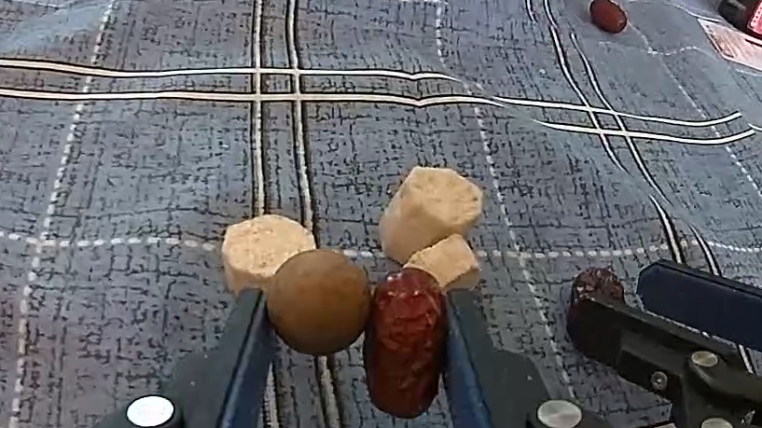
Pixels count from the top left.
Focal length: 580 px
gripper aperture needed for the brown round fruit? 2.1 cm
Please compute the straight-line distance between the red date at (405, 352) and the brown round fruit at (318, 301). 1.9 cm
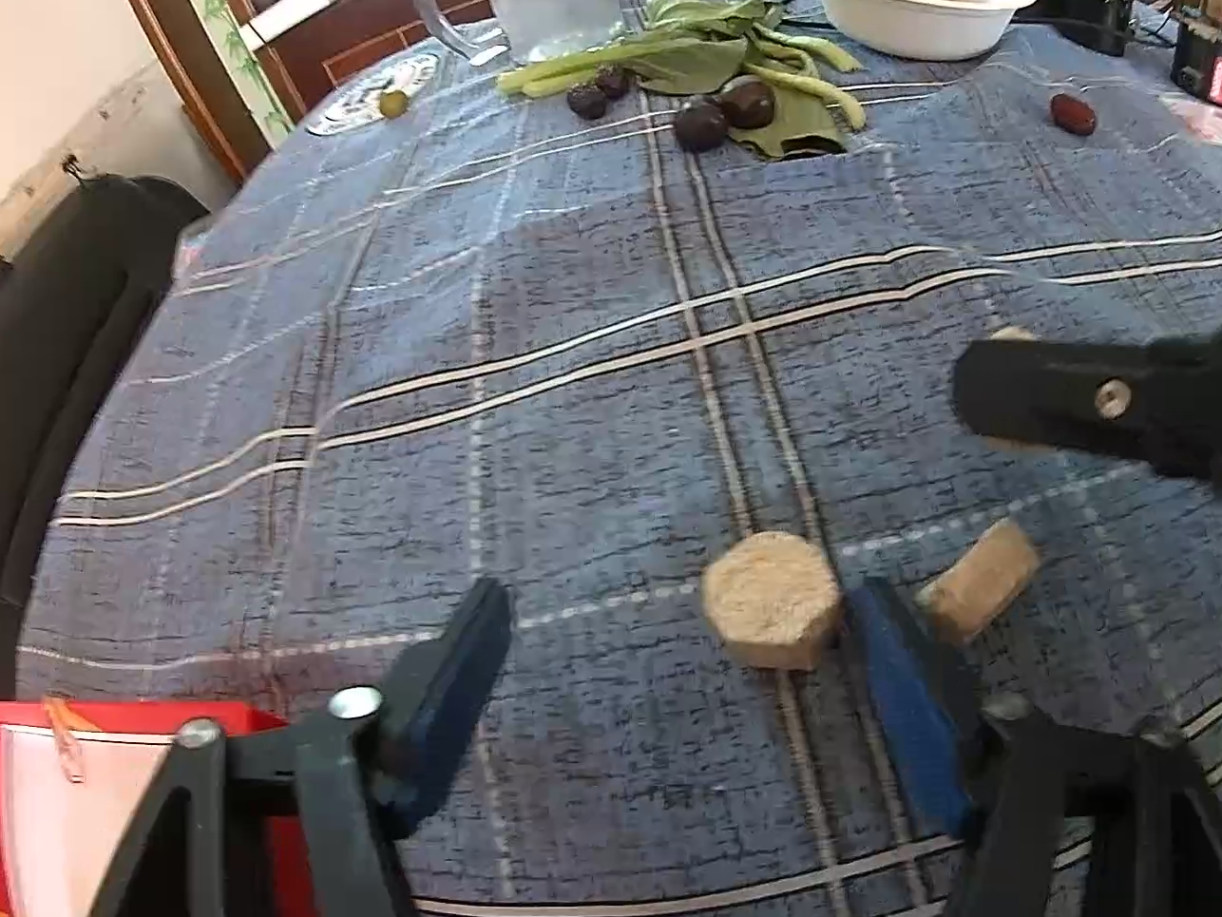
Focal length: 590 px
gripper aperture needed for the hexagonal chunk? 2.7 cm
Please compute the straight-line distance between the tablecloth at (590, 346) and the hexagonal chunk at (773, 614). 10.1 cm
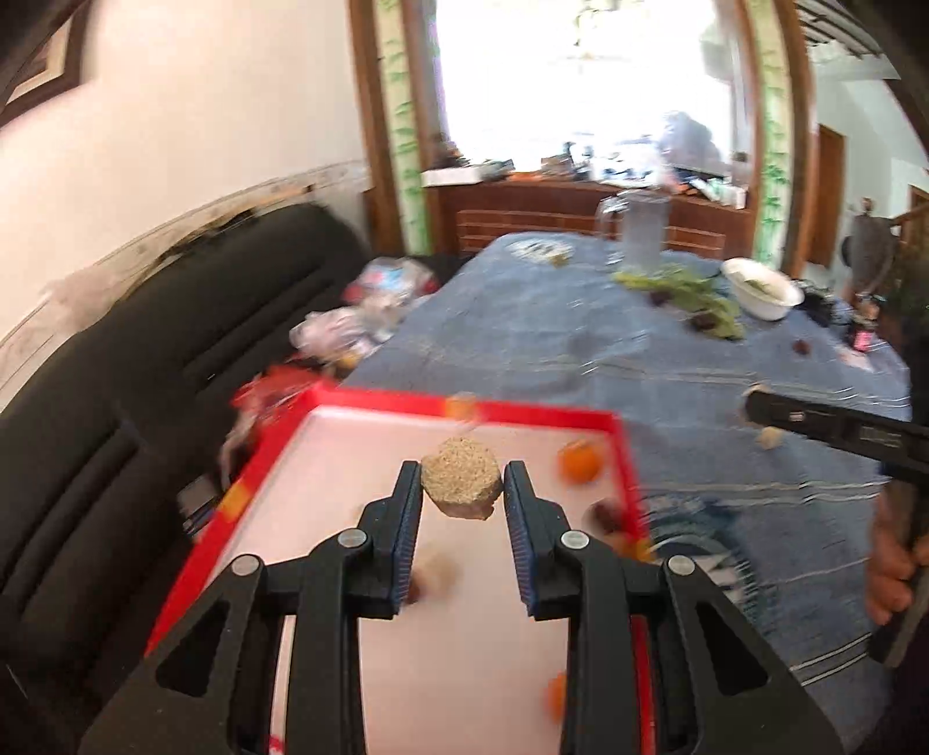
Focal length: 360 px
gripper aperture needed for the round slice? 2.6 cm
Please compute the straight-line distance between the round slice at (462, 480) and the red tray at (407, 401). 17.7 cm
